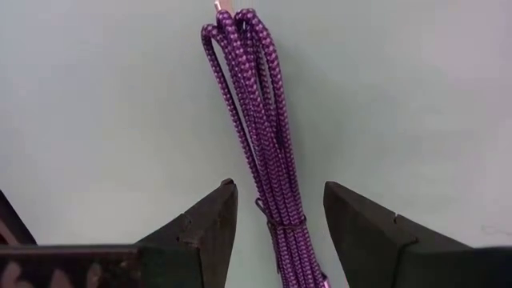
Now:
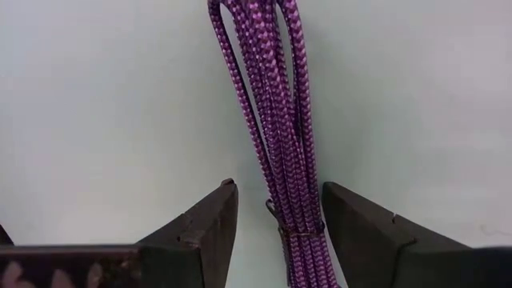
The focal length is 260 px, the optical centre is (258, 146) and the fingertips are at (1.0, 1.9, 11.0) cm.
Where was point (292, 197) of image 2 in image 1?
[277, 195]
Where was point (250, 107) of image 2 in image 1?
[239, 120]
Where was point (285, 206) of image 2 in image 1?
[271, 203]
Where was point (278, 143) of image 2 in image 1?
[262, 151]
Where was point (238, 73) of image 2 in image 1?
[228, 92]
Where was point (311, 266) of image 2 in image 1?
[296, 254]
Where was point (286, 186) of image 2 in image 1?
[271, 187]
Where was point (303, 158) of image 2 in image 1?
[284, 163]
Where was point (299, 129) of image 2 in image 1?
[280, 138]
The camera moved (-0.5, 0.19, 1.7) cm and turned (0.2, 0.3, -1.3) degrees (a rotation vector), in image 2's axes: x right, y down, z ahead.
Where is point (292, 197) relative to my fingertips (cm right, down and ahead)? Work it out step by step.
Same point in image 1: (277, 195)
Lens distortion: small
Without the rotation = (277, 195) rotated by (-0.2, -0.3, 1.3) degrees = (275, 196)
Disparity in x = 275 − 292 = -17 px
Pixels from centre = 275 − 258 = 17 px
Depth = (focal length × move right − pixels from centre × move ahead) / disparity = (260 × (-0.5) − 17 × 1.7) / (-17) = (-130 − 28.9) / (-17) = -158.9 / (-17) = 9.3 cm
Right of the camera = (x − centre x) × depth / focal length = (292 − 258) × 9.3 / 260 = 1.2 cm
Down from the camera = (y − centre y) × depth / focal length = (197 − 146) × 9.3 / 260 = 1.8 cm
Offset = (right, down, depth) − fingertips = (1.2, 1.8, 9.3) − (1.0, 1.9, 11.0) = (0.2, -0.1, -1.7) cm
Between the fingers? yes
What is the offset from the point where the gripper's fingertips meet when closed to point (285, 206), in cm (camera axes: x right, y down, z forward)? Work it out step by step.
Same point in image 1: (271, 203)
Lens distortion: small, but the parallax is too slight for a reliable depth
Depth ≈ 10.2 cm
Right of the camera = (x − centre x) × depth / focal length = (285 − 258) × 10.2 / 260 = 1.1 cm
Down from the camera = (y − centre y) × depth / focal length = (206 − 146) × 10.2 / 260 = 2.4 cm
Offset = (right, down, depth) − fingertips = (1.1, 2.4, 10.2) − (1.0, 1.9, 11.0) = (0.1, 0.5, -0.8) cm
Between the fingers? yes
